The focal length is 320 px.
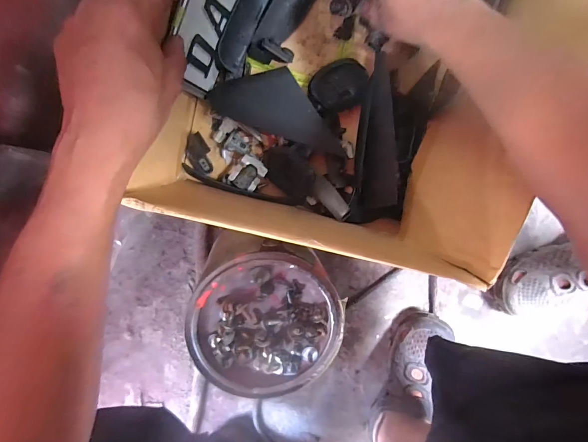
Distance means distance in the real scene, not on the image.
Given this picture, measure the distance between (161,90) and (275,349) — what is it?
0.891 feet

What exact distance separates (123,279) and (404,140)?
1.520ft

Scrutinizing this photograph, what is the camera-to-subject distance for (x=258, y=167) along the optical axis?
43.3 cm

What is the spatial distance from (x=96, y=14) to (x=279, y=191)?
0.889 ft

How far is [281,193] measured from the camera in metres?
0.439

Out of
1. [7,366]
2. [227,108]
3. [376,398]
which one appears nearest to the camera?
[7,366]

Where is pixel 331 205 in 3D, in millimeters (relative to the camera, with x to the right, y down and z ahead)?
(51, -21, 432)

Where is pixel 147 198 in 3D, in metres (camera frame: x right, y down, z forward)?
(-0.159, -0.025, 0.347)

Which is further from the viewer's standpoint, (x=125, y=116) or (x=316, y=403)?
(x=316, y=403)

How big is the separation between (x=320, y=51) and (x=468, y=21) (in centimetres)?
20.1

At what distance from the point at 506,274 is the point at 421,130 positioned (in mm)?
299

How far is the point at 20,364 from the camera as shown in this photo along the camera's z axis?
18.1 cm

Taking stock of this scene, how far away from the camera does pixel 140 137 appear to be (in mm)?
225

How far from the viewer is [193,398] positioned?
0.539m

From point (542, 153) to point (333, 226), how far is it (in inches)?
9.36

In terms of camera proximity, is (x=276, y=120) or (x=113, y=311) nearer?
(x=276, y=120)

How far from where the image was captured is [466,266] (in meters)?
0.308

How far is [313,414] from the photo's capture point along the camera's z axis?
0.571 meters

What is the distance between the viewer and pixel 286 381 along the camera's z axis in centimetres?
35.2

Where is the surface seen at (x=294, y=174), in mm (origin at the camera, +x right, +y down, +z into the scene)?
(0, -62, 434)

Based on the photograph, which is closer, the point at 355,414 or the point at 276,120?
the point at 276,120

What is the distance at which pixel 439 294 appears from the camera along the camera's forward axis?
567 millimetres

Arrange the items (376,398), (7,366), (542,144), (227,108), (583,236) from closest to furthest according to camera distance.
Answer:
(7,366) → (583,236) → (542,144) → (227,108) → (376,398)
